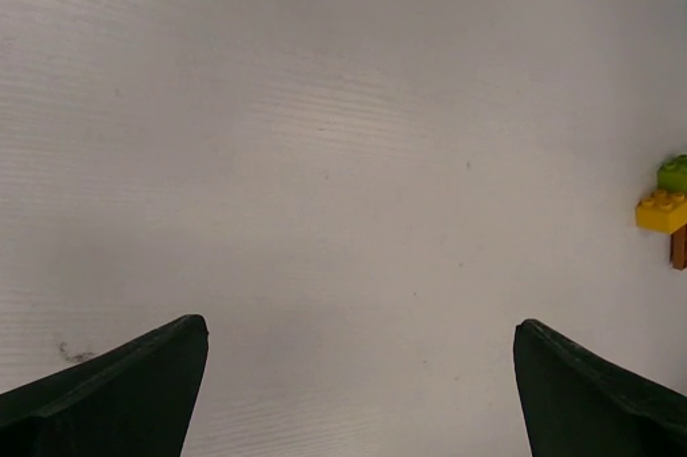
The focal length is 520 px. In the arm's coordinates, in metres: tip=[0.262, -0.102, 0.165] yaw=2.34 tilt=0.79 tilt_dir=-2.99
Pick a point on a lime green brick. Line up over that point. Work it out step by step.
Lime green brick: pixel (684, 174)
Spot straight below the gripper: (222, 234)
Gap right in the image: about 0.367 m
Gap up in the image: about 0.021 m
Image right, in the arm's axes = (cos(yaw), sin(yaw)) = (cos(2.34), sin(2.34)) = (-0.696, 0.718)
Image up, in the arm's axes = (-sin(yaw), cos(yaw)) = (-0.718, -0.696)
Move = gap right * image right + gap up * image up = 0.367 * (-0.696, 0.718) + 0.021 * (-0.718, -0.696) = (-0.271, 0.249) m
Target = tip + move = (0.262, -0.102) + (-0.271, 0.249) = (-0.009, 0.147) m
Length of the move = sqrt((-0.271)^2 + 0.249^2) = 0.368 m
Lined up before the move (within 0.02 m)? 0.368 >= 0.02, so no
